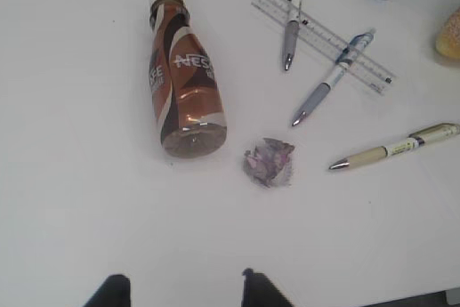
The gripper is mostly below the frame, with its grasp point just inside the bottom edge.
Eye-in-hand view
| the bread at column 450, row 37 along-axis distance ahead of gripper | 35.1 centimetres. |
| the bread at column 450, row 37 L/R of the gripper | Right. |
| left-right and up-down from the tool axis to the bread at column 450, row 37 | 25.7 centimetres to the right, then 5.7 centimetres up. |
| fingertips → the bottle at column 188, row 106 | 24.4 centimetres. |
